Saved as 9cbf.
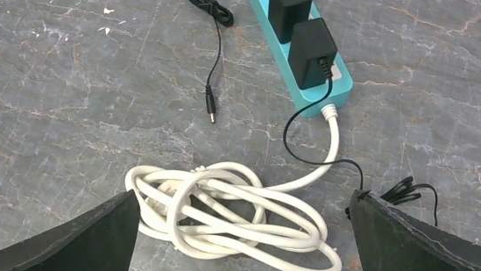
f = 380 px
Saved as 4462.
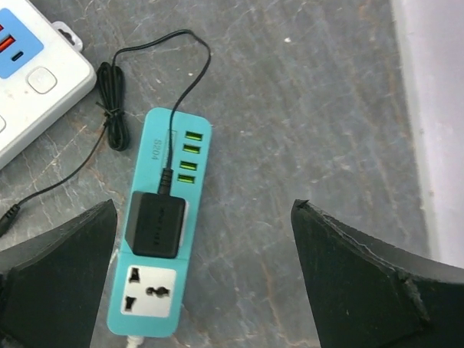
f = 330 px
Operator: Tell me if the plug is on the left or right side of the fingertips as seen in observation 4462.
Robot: Left.
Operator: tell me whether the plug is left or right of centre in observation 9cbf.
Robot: Right.
